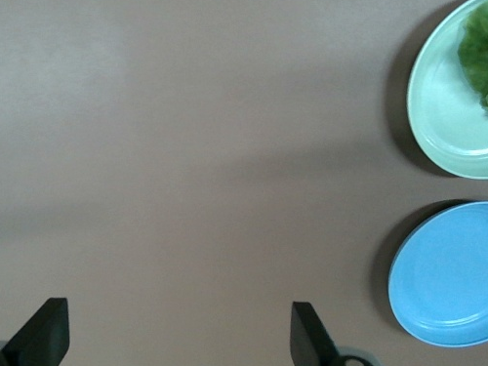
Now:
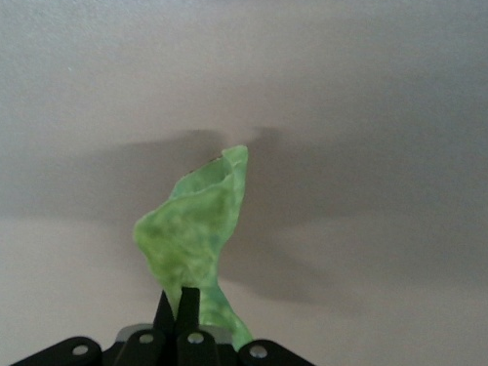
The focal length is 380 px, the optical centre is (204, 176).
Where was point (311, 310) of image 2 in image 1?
[195, 210]
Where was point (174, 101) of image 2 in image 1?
[102, 88]
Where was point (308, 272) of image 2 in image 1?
[187, 182]
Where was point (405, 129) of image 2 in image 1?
[211, 91]
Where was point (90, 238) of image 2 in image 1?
[64, 174]
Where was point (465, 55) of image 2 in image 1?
[224, 55]
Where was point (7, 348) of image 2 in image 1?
[9, 274]
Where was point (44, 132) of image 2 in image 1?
[40, 111]
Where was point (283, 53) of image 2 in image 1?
[148, 61]
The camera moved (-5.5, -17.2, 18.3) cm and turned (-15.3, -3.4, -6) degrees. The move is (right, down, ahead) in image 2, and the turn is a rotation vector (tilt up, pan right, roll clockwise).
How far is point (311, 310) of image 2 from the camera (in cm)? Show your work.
Same point in image 1: (195, 210)
Lens distortion: small
With the camera's turn undone = (195, 210) rotated by (15.3, 3.4, 6) degrees = (220, 108)
Shift in y = 108 − 310 = -202 px
Pixels from centre = 108 − 176 = -68 px
Depth = (focal length × move down − pixels from centre × move ahead) / shift = (380 × (-17.2) − (-68) × 18.3) / (-202) = (-6536 − (-1244.4)) / (-202) = -5291.6 / (-202) = 26.2 cm
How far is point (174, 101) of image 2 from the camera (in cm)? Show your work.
Same point in image 1: (102, 88)
Lens distortion: small
With the camera's turn undone = (102, 88) rotated by (15.3, 3.4, 6) degrees = (132, -37)
Shift in y = -37 − 101 = -138 px
Pixels from centre = -37 − 176 = -213 px
Depth = (focal length × move down − pixels from centre × move ahead) / shift = (380 × (-17.2) − (-213) × 18.3) / (-138) = (-6536 − (-3897.9)) / (-138) = -2638.1 / (-138) = 19.1 cm
